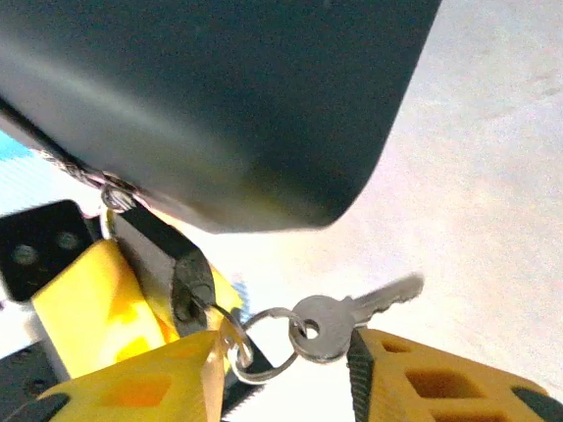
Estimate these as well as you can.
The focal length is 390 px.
Question: What's the z-distance of the small flat silver metal key at (349, 315) from the camera?
Answer: 3.9 in

Question: How far off is the small blocky metal padlock at (163, 256) from whoever took this picture?
Answer: 3.9 in

Question: How far off is the small blocky metal padlock at (163, 256) from the small flat silver metal key at (349, 315)?
Answer: 2.0 in

